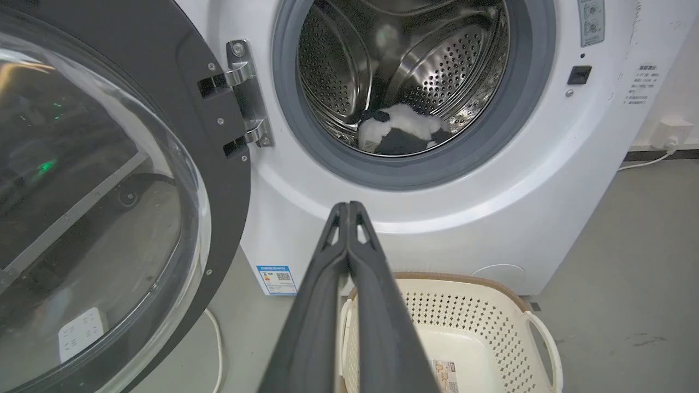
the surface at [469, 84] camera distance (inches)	26
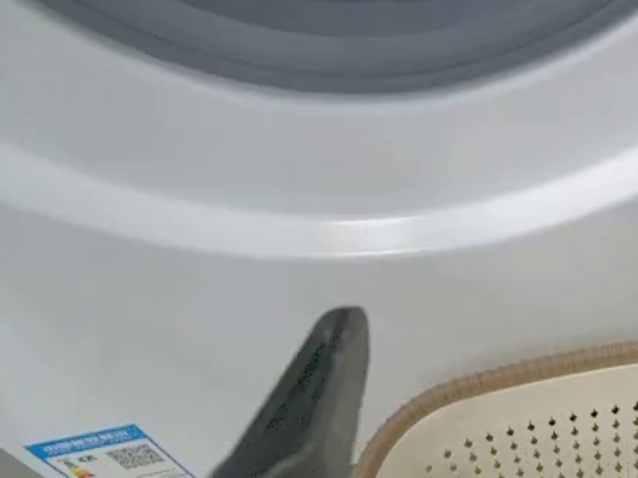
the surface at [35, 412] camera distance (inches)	18
